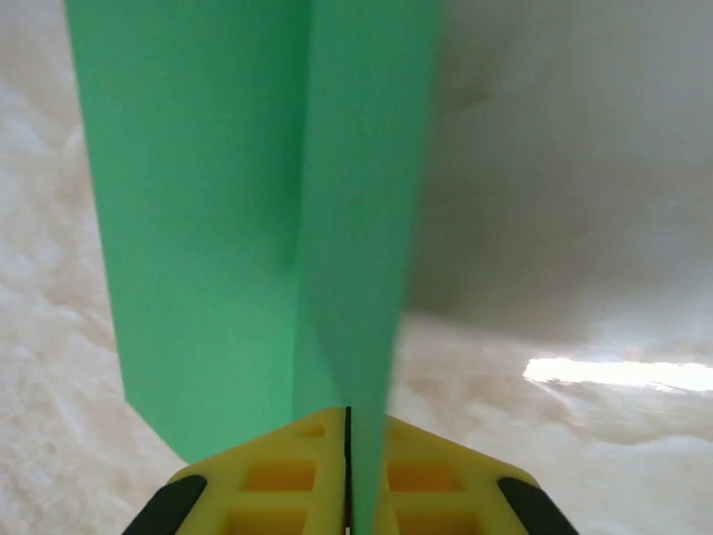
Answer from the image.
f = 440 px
[request] How far does the spot at (287, 275) lie from the point of view of this shot, in millimeters?
[reply] about 133 mm
[request] How far does the spot at (187, 485) lie from the point of view of this shot, in millimeters?
[reply] about 62 mm
[request] How far does the spot at (615, 51) lie from the point of view of this shot, in millimeters?
[reply] about 78 mm
[request] How far does the spot at (227, 484) lie from the point of view of this shot, in millimeters?
[reply] about 63 mm
